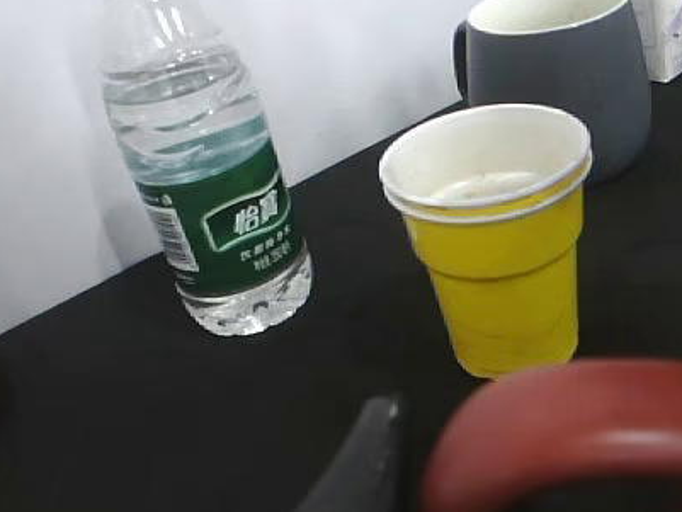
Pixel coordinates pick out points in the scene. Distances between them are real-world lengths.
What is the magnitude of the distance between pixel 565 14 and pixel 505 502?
400mm

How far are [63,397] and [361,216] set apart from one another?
0.167 m

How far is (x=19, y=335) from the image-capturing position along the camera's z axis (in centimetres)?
42.2

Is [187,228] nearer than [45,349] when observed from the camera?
Yes

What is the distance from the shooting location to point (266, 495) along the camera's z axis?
11.42 inches

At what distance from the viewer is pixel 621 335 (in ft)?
1.030

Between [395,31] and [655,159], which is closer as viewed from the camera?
[655,159]

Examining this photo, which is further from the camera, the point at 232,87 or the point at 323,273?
the point at 323,273

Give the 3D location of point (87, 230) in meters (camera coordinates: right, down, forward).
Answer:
(-0.127, -0.013, 0.438)

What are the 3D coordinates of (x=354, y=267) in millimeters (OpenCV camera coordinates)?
(7, 6, 399)

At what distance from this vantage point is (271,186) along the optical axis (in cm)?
35.4

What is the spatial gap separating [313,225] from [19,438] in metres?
0.171

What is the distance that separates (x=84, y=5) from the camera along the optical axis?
1.338 ft

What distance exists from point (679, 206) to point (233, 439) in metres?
0.225

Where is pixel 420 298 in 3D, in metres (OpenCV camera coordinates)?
(0.035, 0.019, 0.364)

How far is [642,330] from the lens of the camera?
31.4 centimetres

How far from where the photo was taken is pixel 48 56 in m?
0.405

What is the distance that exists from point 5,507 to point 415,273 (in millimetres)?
186

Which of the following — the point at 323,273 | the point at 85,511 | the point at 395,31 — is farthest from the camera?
the point at 395,31

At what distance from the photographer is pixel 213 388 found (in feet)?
1.142

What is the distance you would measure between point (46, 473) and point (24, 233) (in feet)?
0.452

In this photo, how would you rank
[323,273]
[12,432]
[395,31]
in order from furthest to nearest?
[395,31], [323,273], [12,432]

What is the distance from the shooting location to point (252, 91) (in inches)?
13.63
